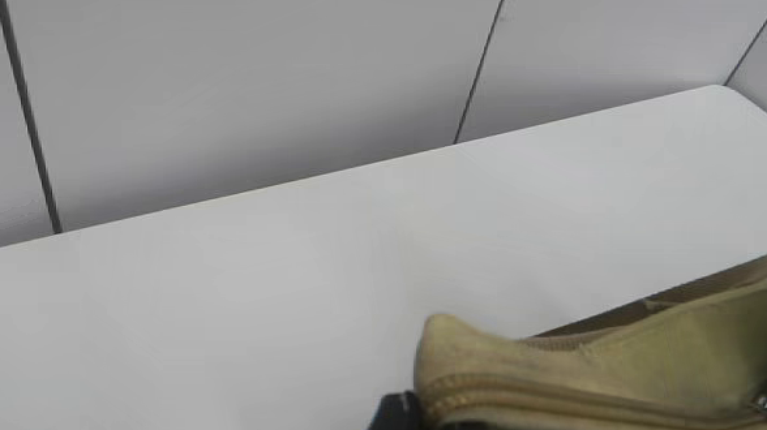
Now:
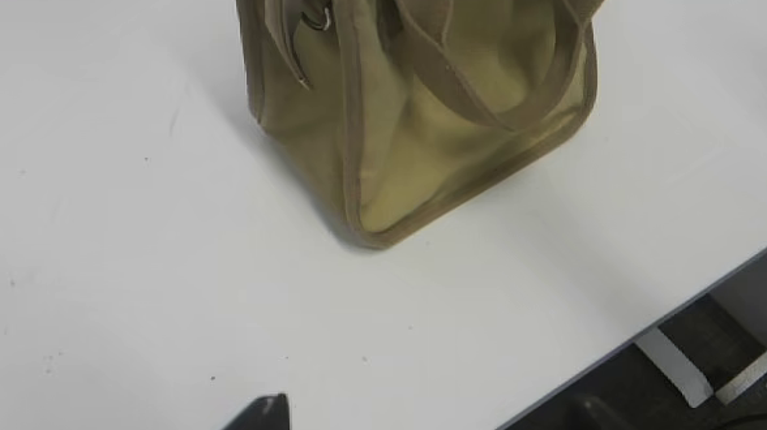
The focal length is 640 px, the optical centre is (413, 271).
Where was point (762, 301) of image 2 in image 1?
out of view
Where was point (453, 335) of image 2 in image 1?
out of view
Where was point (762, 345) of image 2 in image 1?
out of view
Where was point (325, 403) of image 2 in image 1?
out of view
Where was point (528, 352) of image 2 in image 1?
out of view
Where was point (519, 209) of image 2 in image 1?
out of view
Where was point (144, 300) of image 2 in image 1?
out of view
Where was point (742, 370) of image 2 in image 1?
out of view
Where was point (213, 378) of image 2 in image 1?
out of view
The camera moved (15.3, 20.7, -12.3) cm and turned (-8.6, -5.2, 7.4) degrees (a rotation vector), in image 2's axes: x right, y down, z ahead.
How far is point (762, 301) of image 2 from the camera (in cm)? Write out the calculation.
Same point in image 1: out of view, so can't triangulate
Estimated depth: about 102.6 cm
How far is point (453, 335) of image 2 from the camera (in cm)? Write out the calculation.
Same point in image 1: out of view, so can't triangulate
Estimated depth: about 38.9 cm
